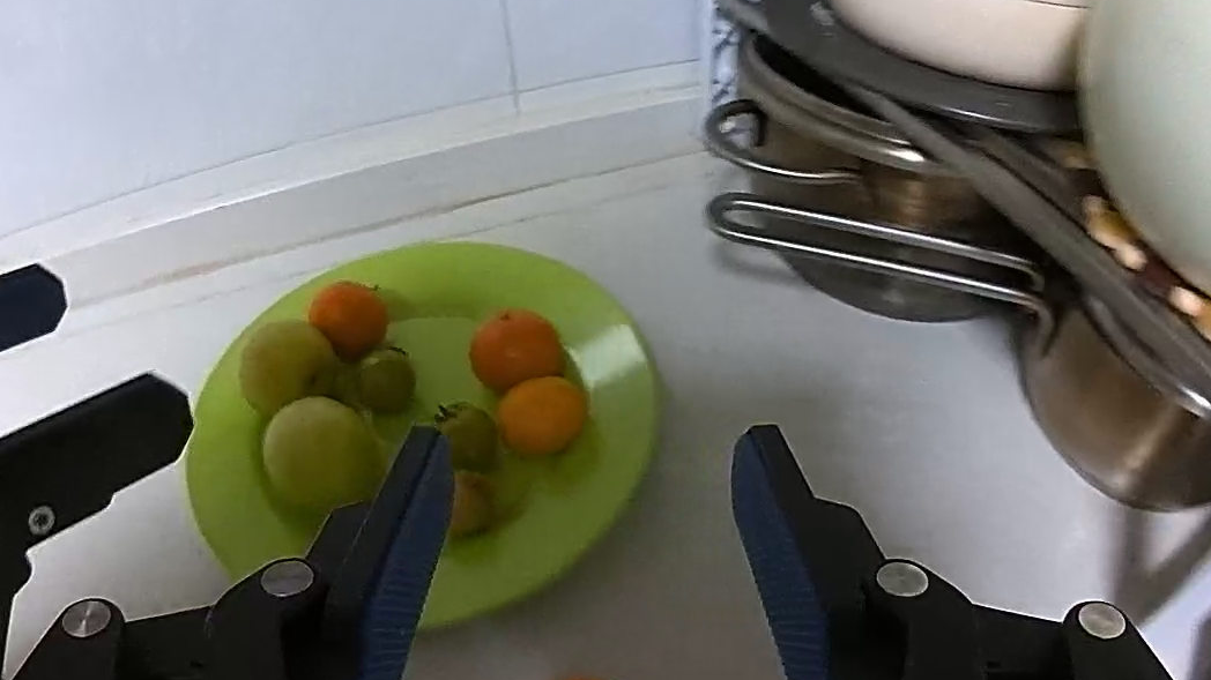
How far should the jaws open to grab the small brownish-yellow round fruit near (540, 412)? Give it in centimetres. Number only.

3.7

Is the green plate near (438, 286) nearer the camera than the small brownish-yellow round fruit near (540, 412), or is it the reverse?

small brownish-yellow round fruit

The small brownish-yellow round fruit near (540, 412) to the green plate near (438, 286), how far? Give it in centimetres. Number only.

12.1

